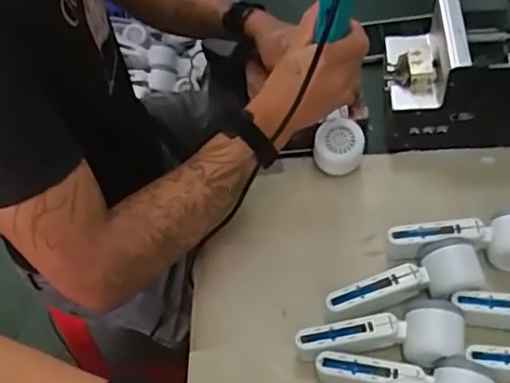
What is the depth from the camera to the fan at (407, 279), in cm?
64.5
